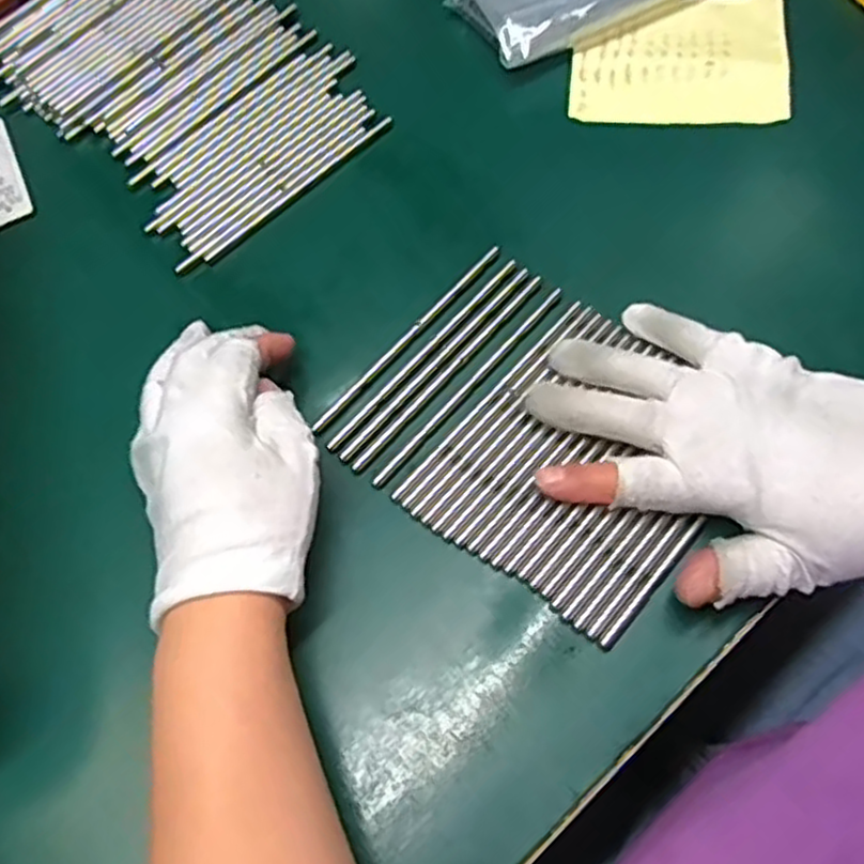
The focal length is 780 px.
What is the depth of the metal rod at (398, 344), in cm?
39.1
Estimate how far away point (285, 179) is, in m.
0.43
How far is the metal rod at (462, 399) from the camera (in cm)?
37.6
